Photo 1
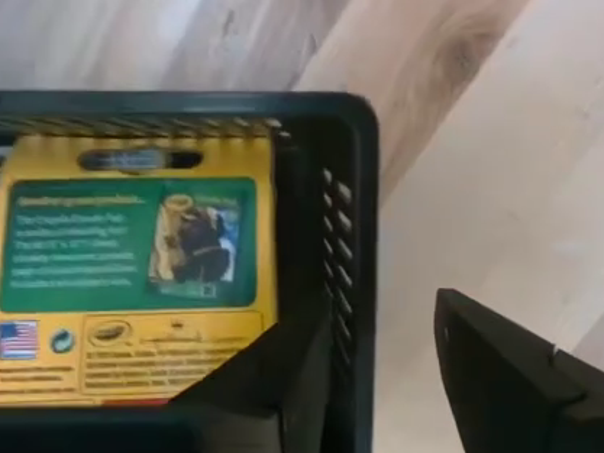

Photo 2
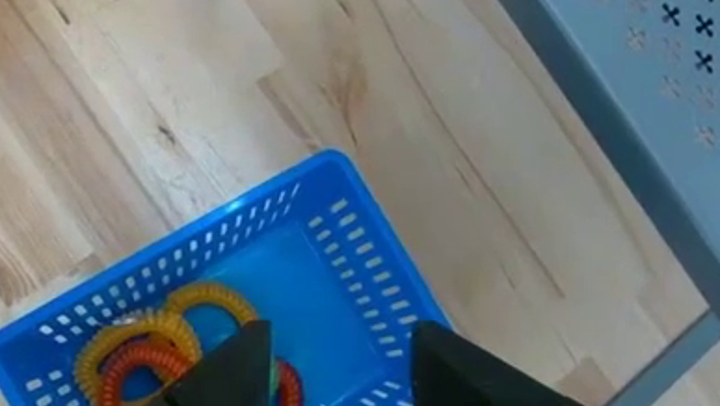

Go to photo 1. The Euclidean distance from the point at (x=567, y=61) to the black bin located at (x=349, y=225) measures 9.2cm.
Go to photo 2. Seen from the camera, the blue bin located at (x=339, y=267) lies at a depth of 28.2cm.
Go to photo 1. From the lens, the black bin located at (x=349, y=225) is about 10.0cm away.
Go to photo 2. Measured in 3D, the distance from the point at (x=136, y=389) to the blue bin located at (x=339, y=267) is 10.5cm.
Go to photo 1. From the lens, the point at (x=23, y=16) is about 14.2cm away.
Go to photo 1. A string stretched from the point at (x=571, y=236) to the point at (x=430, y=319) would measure 5.4cm.
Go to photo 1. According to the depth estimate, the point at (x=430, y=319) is 15.8cm from the camera.
